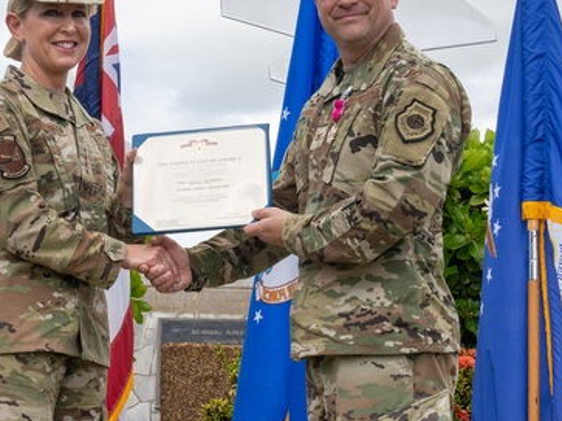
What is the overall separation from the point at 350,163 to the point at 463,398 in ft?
10.8

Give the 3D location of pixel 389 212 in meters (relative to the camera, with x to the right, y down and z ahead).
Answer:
(0.29, 0.01, 4.08)

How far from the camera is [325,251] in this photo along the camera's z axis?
4125 millimetres

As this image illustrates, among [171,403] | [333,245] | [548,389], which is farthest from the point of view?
[171,403]

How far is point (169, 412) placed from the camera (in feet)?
26.5

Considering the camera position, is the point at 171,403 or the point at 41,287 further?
the point at 171,403

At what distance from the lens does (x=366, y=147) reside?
14.0ft

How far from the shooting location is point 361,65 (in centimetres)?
442

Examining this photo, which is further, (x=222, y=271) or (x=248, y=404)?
(x=248, y=404)

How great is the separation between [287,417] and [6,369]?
70.7 inches

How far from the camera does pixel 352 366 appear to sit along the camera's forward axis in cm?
412

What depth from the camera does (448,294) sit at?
4413 mm

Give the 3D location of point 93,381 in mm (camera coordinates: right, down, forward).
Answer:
(-559, 510, 4413)

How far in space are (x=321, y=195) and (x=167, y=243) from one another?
1.67ft

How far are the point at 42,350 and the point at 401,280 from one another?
1034mm

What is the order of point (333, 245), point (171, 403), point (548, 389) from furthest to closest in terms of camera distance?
point (171, 403) → point (548, 389) → point (333, 245)

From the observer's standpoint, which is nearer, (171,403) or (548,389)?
(548,389)

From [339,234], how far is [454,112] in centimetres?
54

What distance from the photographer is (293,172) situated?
15.2 ft

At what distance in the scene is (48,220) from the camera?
4.21 m

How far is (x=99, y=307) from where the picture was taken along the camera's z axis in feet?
14.6

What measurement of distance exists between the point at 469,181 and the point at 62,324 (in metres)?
3.91

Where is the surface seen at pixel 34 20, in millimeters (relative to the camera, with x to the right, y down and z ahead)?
(-733, -564, 4445)
